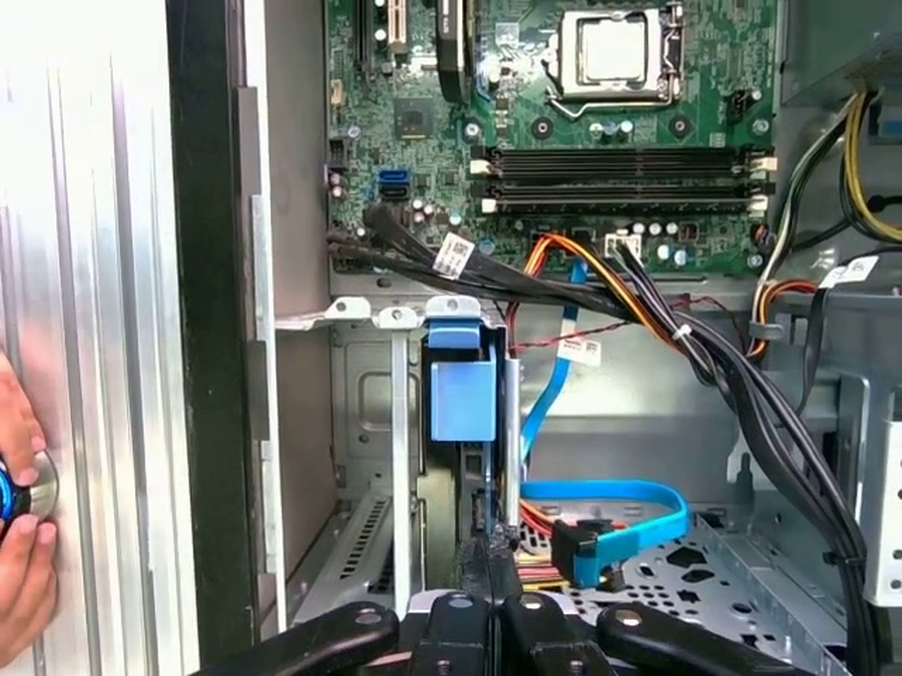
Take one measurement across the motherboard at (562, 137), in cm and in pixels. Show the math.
True size: about 24.0 cm
Opposite edges: (330, 137), (770, 137)
Size in the image = 770 - 330 = 440 px
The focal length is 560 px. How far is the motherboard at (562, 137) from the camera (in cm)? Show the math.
Distance from the camera = focal length * true size / size in the image = 560 * 24.0 / 440 = 30.5 cm
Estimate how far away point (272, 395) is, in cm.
17.5
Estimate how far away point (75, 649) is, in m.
0.37
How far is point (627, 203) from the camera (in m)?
0.28
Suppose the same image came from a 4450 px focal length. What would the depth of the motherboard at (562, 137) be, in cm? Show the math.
Distance from the camera = focal length * true size / size in the image = 4450 * 24.0 / 440 = 242.7 cm
